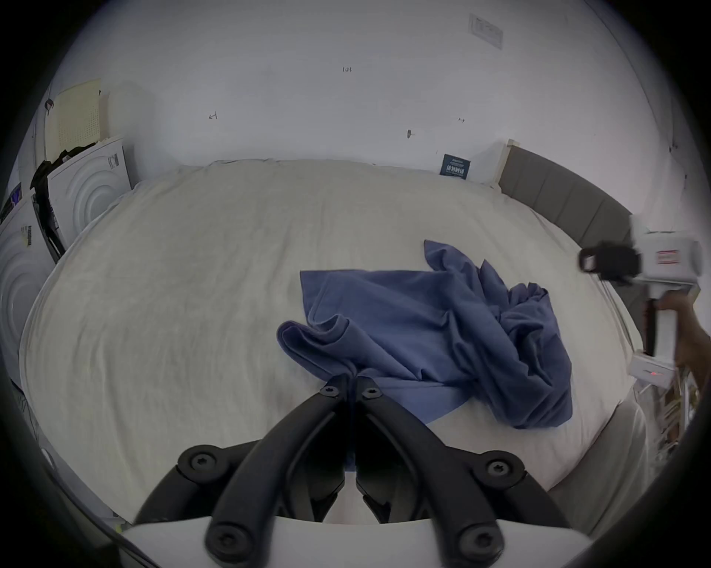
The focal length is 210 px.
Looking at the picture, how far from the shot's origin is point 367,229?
0.391 metres

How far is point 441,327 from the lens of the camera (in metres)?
0.232

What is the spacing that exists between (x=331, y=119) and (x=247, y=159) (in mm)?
463

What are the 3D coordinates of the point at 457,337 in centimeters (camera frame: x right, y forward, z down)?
(11.1, 21.1, 5.8)

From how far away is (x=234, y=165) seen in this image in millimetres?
720

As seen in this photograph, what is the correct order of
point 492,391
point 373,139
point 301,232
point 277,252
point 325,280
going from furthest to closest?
point 373,139
point 301,232
point 277,252
point 325,280
point 492,391

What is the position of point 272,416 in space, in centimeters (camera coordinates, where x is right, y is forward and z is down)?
(-7.4, 15.4, 11.6)

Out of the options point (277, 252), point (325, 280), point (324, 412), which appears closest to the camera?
point (324, 412)

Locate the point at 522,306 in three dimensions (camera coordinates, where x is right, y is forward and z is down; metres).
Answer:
(0.242, 0.244, 0.032)

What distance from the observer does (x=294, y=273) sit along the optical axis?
0.281m

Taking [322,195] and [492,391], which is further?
[322,195]

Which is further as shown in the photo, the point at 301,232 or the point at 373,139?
the point at 373,139

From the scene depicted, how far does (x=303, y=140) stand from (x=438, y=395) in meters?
1.092

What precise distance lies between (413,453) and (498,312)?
266mm

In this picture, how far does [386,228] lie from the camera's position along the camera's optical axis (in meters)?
0.399

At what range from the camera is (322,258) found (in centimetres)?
31.0

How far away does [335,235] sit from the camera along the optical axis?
1.185 ft

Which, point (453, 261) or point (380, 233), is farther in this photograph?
point (380, 233)

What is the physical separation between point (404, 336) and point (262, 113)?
1108 millimetres

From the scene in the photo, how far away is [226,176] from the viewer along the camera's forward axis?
0.593m

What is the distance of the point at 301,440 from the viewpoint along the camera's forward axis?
0.055 metres

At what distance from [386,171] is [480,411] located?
34.27 inches

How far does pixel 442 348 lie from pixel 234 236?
1.192ft
